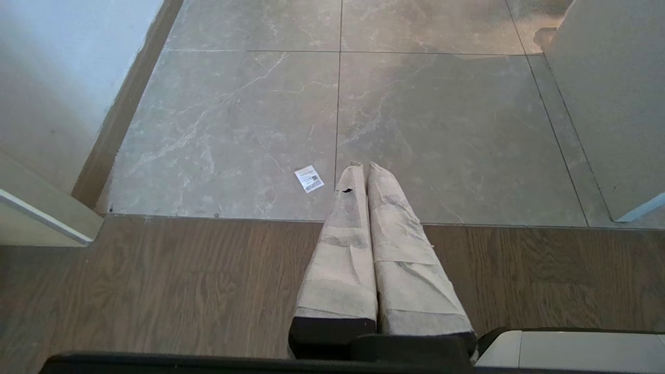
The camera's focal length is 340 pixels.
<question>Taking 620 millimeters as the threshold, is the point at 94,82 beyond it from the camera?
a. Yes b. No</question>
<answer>a</answer>
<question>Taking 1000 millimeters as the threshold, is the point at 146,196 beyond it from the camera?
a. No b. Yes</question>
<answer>a</answer>
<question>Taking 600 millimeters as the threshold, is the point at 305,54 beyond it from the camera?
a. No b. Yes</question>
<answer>b</answer>
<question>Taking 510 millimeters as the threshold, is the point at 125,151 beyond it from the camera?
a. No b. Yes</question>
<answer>b</answer>
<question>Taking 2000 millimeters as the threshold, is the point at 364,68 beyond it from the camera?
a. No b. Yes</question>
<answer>a</answer>
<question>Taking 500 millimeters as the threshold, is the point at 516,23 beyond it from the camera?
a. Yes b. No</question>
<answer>a</answer>
